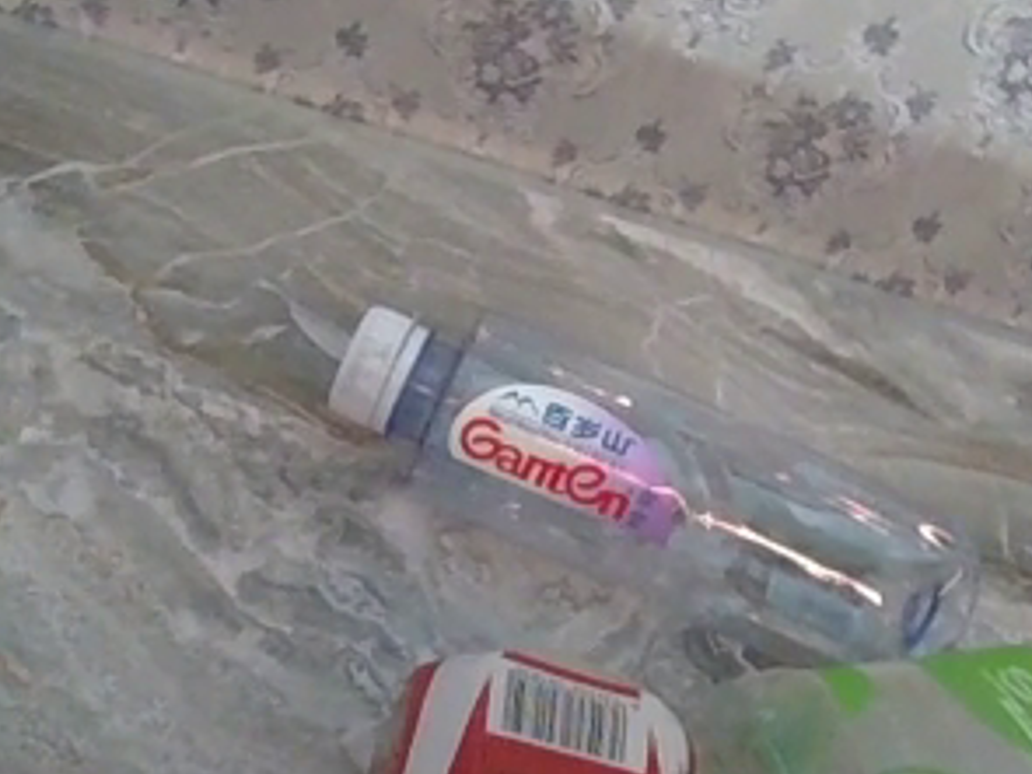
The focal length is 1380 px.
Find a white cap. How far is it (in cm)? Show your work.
Location: (383, 351)
Edge pixels: (352, 421), (400, 312)
Apparent size = sqrt((400 - 352)^2 + (421 - 312)^2) = 119 px
True size: about 3.2 cm
Depth = focal length * true size / apparent size = 1380 * 3.2 / 119 = 37.1 cm
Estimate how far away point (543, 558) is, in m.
0.396
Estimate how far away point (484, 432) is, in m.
0.356
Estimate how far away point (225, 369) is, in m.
0.402
